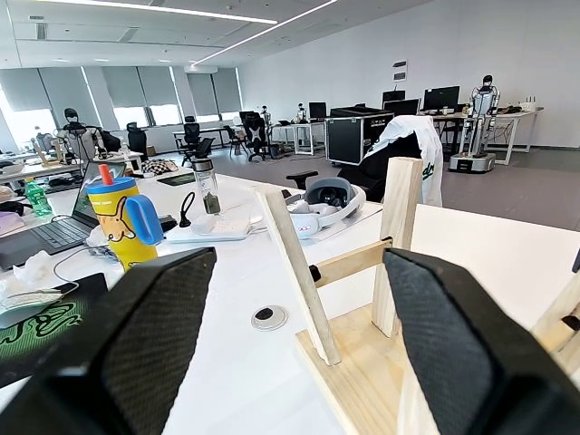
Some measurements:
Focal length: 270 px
[request] Report the depth value at the spot at x=441, y=278.
[A] 0.066 meters
[B] 0.036 meters
[reply] A
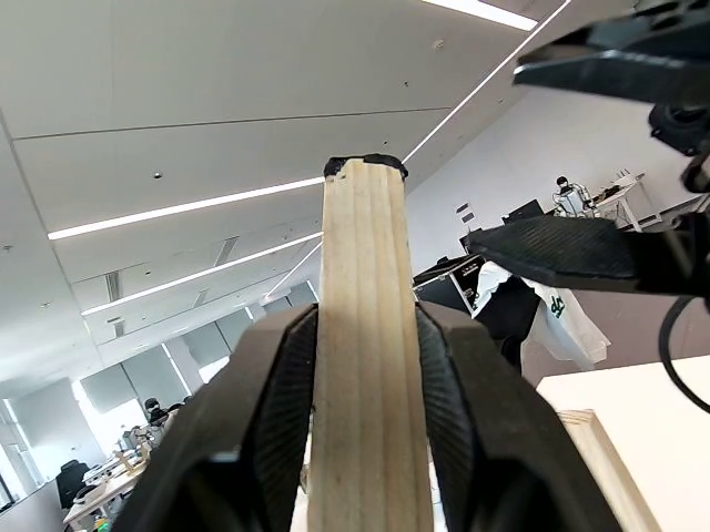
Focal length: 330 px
[request] Report the depth value at the spot at x=323, y=429.
[A] 0.082 meters
[B] 0.121 meters
[reply] A
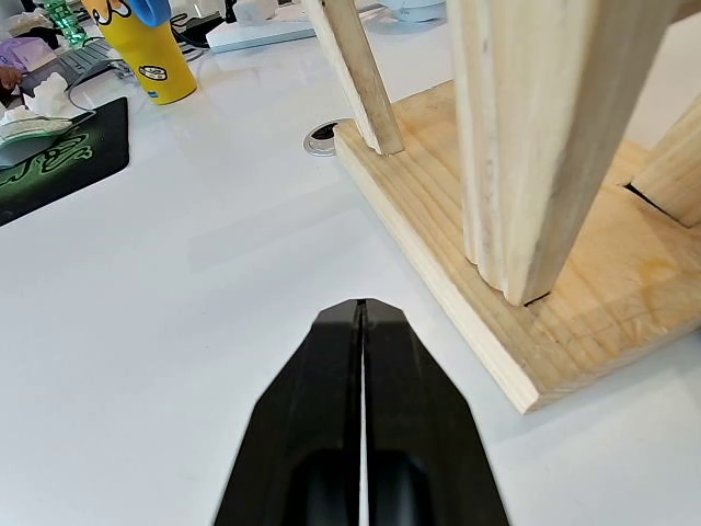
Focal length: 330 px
[request] Report the depth value at the spot at x=119, y=136.
[A] 0.596 meters
[B] 0.303 meters
[C] 0.836 meters
[D] 0.425 meters
[reply] D
